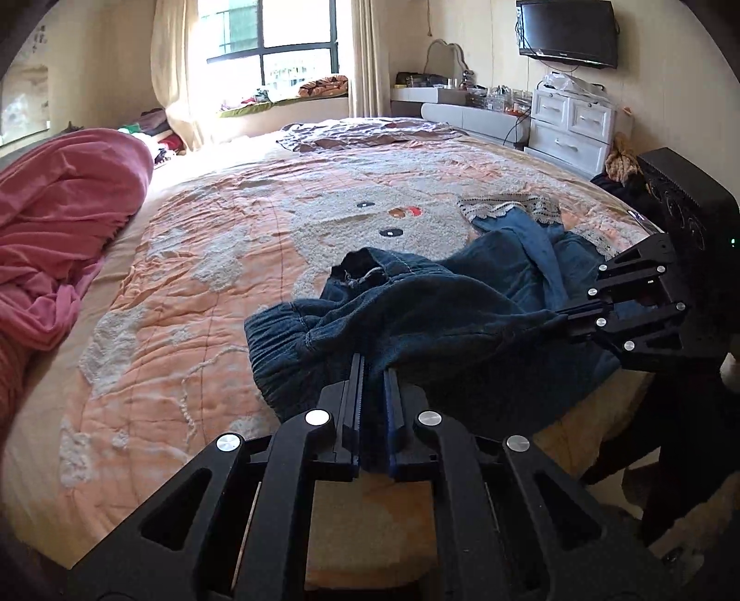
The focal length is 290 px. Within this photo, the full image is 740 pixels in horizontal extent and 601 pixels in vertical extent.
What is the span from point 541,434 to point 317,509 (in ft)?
0.516

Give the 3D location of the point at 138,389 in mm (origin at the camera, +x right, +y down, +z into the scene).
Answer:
(-209, 87, 185)

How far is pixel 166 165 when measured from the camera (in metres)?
1.208

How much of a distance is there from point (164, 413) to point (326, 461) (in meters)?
0.193

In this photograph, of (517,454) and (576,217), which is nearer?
(517,454)

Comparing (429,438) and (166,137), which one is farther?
(166,137)

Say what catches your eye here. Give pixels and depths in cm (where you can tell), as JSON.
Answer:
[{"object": "pink blanket", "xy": [60, 222]}, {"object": "white dresser", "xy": [573, 125], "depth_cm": 101.2}, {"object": "brown cover", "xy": [370, 131]}, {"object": "peach quilt", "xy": [185, 278], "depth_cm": 32.2}]

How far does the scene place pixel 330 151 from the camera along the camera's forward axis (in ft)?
2.667

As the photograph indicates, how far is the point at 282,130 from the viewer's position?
1.404 meters

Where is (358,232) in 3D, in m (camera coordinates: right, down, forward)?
(-0.014, -0.086, 0.387)

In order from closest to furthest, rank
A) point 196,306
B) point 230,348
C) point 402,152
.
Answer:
1. point 230,348
2. point 196,306
3. point 402,152

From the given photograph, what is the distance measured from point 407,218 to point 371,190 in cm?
14.9

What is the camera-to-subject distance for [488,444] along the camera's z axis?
0.226ft

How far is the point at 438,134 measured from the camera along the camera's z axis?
0.990 meters

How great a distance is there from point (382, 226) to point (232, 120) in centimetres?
276.7

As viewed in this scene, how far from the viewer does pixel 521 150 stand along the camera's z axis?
1442 mm

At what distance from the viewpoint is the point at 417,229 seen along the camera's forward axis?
38.4 centimetres

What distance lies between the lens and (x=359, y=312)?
0.406 ft
